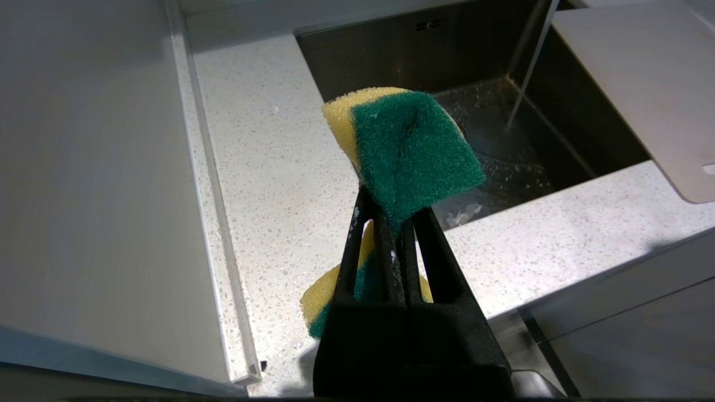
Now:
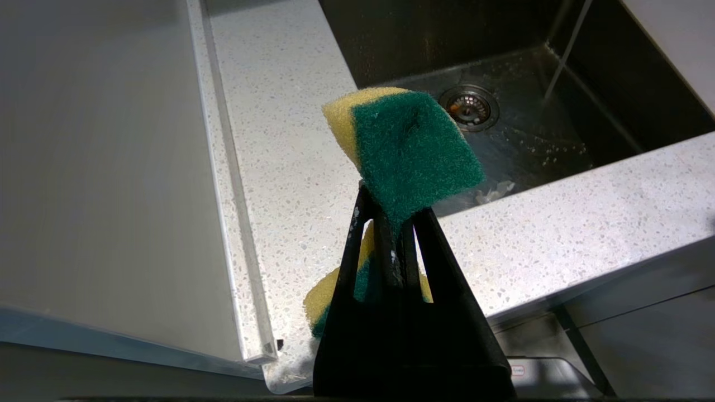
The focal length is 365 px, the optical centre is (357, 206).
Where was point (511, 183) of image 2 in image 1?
[479, 205]
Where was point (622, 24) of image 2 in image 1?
[569, 64]
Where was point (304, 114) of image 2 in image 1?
[284, 147]
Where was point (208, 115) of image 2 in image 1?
[194, 150]
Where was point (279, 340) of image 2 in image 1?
[263, 362]
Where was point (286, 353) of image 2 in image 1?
[270, 373]
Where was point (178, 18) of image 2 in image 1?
[165, 60]
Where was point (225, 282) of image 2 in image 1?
[212, 309]
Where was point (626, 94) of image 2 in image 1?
[577, 124]
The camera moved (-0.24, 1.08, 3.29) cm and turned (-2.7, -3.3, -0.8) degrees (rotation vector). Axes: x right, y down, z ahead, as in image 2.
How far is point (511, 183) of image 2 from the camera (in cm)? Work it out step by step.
Match in image 1: (479, 205)
Lens distortion: small
Without the rotation = (479, 205) rotated by (2.7, 3.3, 0.8) degrees = (503, 189)
Disparity in x = 503 − 511 = -8 px, too small to triangulate
Estimated depth ≈ 63.8 cm
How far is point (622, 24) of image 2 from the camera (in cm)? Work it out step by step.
Match in image 1: (569, 64)
Lens distortion: small
Without the rotation = (569, 64) rotated by (2.7, 3.3, 0.8) degrees = (605, 41)
Disparity in x = 605 − 622 = -17 px
Pixels from centre = 605 − 357 = 248 px
Depth = (focal length × move right − pixels from centre × move ahead) ÷ disparity = (365 × (-0.24) − 248 × 3.29) ÷ (-17) = (-87.6 − 815.92) ÷ (-17) = -903.52 ÷ (-17) = 53.1 cm
